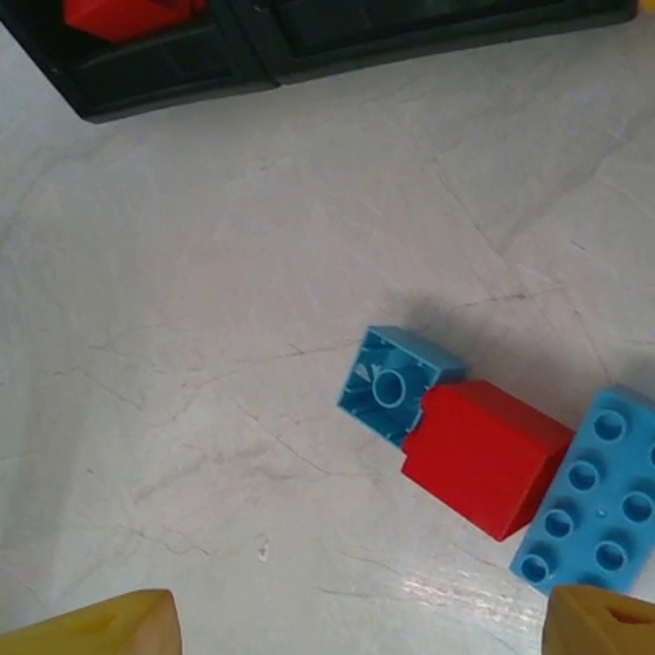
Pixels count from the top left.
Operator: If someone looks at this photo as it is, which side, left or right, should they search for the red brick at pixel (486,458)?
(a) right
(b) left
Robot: (a)
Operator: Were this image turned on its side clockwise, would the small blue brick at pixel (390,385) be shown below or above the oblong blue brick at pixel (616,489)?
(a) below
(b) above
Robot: (b)
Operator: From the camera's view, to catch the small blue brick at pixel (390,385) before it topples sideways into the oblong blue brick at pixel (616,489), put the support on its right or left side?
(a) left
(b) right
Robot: (b)
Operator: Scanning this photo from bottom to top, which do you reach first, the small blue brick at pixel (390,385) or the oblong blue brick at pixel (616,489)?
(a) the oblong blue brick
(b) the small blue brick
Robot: (a)
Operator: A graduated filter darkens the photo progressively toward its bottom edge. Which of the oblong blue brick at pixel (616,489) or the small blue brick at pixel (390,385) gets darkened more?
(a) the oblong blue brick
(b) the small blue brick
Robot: (a)
